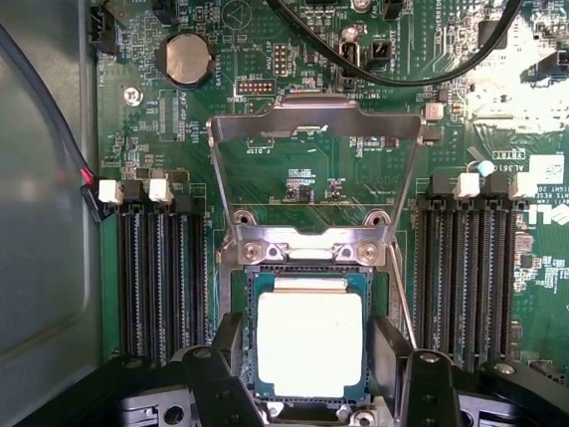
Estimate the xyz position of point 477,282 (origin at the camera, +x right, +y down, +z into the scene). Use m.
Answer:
(0.079, 0.028, 0.160)

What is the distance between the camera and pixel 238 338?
0.432 feet

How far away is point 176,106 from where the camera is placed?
166mm

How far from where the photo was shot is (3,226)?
0.384 ft

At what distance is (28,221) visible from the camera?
12.8 centimetres

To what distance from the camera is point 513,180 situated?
145mm

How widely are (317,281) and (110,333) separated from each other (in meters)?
0.095

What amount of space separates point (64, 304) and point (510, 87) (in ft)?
0.646

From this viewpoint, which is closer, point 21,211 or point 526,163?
point 21,211

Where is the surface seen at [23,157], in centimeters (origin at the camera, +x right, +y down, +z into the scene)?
(-8.6, -1.8, 12.6)

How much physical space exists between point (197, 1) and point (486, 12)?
118mm

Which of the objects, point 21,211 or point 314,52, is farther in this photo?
point 314,52

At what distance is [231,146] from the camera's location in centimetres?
16.6

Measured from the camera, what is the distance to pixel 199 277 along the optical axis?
0.166m

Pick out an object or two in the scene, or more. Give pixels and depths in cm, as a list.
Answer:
- green motherboard (255, 178): 16.6 cm
- small square silver-topped cpu (308, 341): 15.9 cm

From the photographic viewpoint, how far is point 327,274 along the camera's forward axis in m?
0.159

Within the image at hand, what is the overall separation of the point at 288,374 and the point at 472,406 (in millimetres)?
82

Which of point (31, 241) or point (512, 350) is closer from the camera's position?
point (31, 241)
